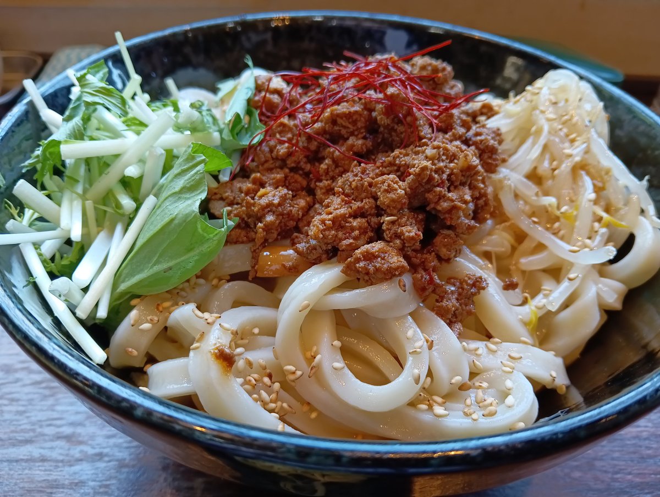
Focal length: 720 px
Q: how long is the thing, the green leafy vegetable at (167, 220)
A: 2.0 inches
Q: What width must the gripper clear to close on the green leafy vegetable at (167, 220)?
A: 0.8 inches
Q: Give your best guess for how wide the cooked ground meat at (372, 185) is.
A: 3.2 inches
